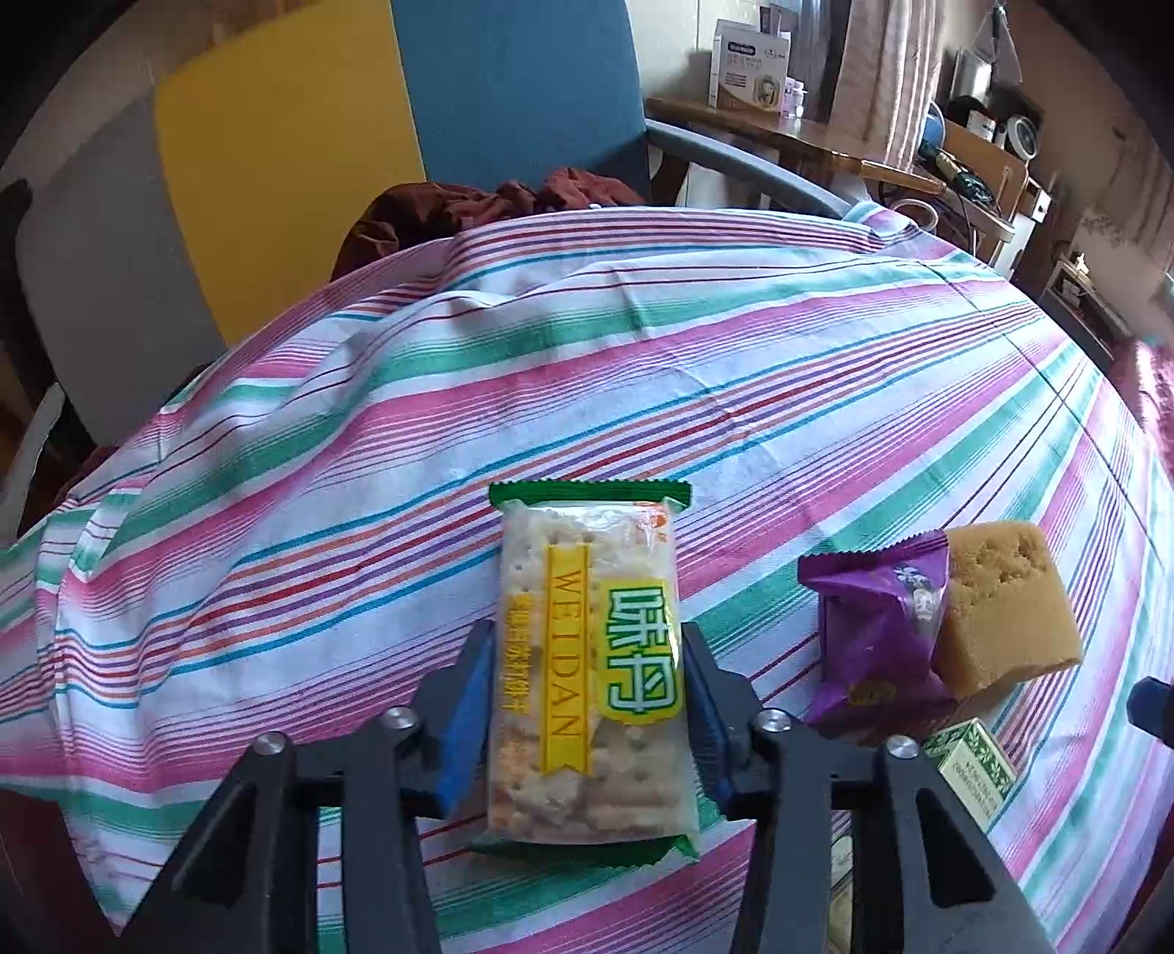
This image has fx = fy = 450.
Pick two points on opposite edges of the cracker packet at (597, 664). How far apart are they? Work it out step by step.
Physical size: about 4.3 cm
Edge pixels: (497, 662), (681, 666)
Size in pixels = sqrt((681 - 497)^2 + (666 - 662)^2) = 184 px
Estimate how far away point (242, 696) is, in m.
0.107
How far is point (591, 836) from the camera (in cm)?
7.8
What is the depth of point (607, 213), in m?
0.217
